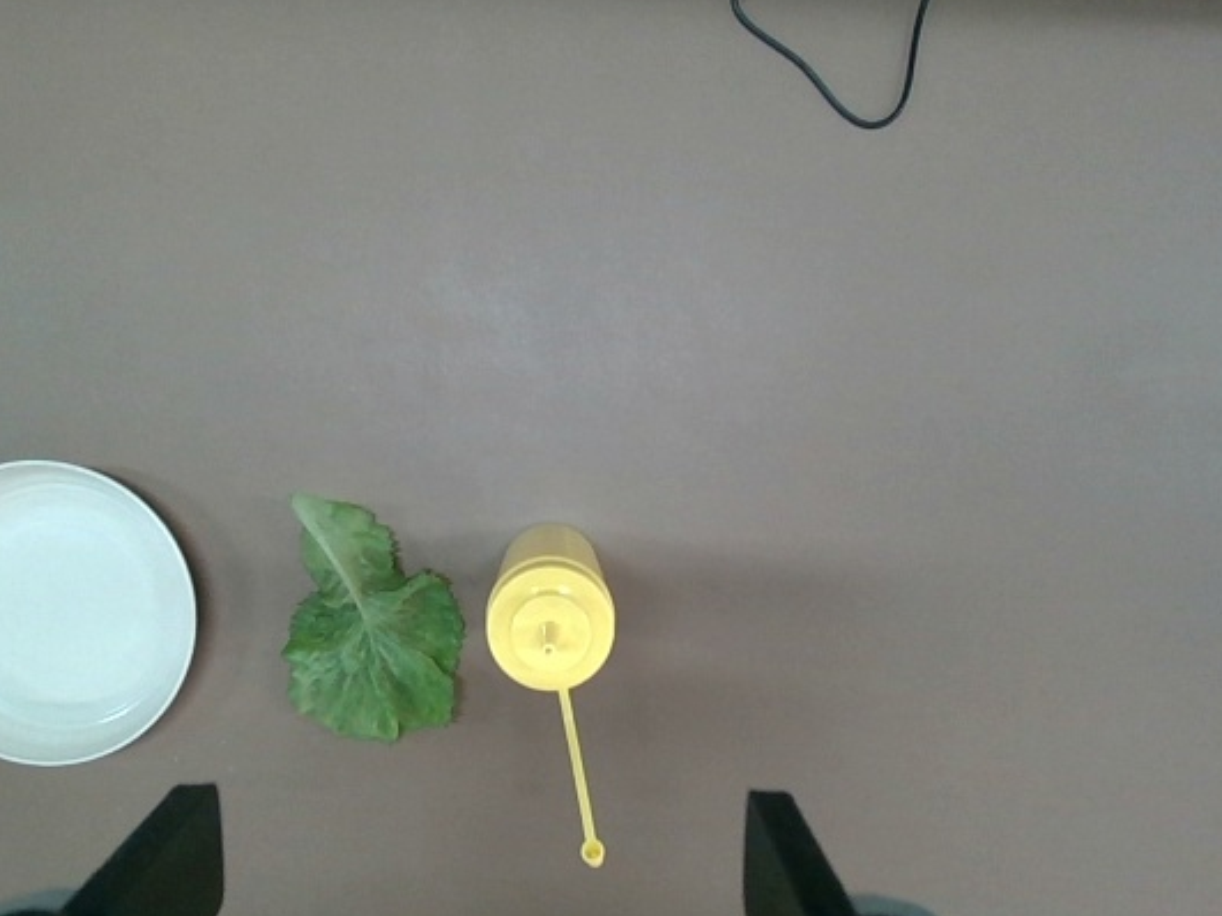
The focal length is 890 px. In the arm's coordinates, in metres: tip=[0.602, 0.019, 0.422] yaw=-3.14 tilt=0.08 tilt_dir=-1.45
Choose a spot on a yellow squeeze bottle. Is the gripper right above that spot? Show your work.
Yellow squeeze bottle: at (553, 617)
Spot straight below the gripper: (528, 596)
Offset right in the picture ≈ 0.011 m
Offset up in the picture ≈ -0.009 m
Picture right, in the arm's axes = (cos(yaw), sin(yaw)) = (cos(-3.14), sin(-3.14)) = (-1.000, -0.002)
Picture up, in the arm's axes = (-sin(yaw), cos(yaw)) = (0.002, -1.000)
Move = offset right × picture right + offset up × picture up = 0.011 × (-1.000, -0.002) + (-0.009) × (0.002, -1.000) = (-0.011, 0.009) m
Goal = tip + move = (0.602, 0.019) + (-0.011, 0.009) = (0.591, 0.028) m
Length of the move = √((-0.011)² + 0.009²) = 0.014 m
Lined up (within 0.02 m)? 0.014 < 0.02, so yes
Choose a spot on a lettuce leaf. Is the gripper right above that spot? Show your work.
Lettuce leaf: at (373, 647)
Spot straight below the gripper: (528, 596)
Offset right in the picture ≈ -0.104 m
Offset up in the picture ≈ -0.057 m
Picture right, in the arm's axes = (cos(yaw), sin(yaw)) = (cos(-3.14), sin(-3.14)) = (-1.000, -0.002)
Picture up, in the arm's axes = (-sin(yaw), cos(yaw)) = (0.002, -1.000)
Move = offset right × picture right + offset up × picture up = -0.104 × (-1.000, -0.002) + (-0.057) × (0.002, -1.000) = (0.104, 0.057) m
Goal = tip + move = (0.602, 0.019) + (0.104, 0.057) = (0.706, 0.076) m
Length of the move = √(0.104² + 0.057²) = 0.119 m
Lined up (within 0.02 m)? 0.119 ≥ 0.02, so no
